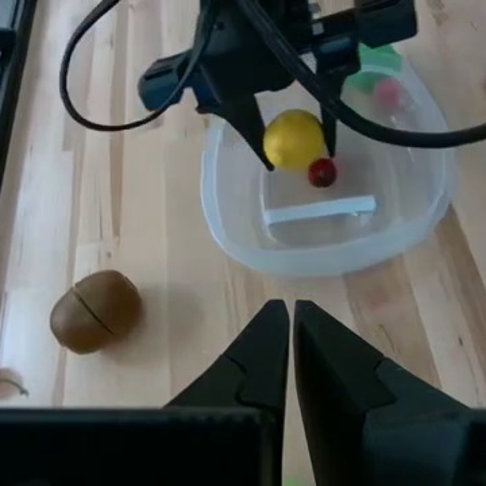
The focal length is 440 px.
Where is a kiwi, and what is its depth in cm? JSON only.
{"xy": [96, 312], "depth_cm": 29.9}
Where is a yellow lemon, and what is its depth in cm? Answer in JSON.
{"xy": [294, 141], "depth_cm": 31.9}
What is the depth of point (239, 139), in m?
0.397
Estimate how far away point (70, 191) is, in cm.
42.5
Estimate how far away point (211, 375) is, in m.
0.067
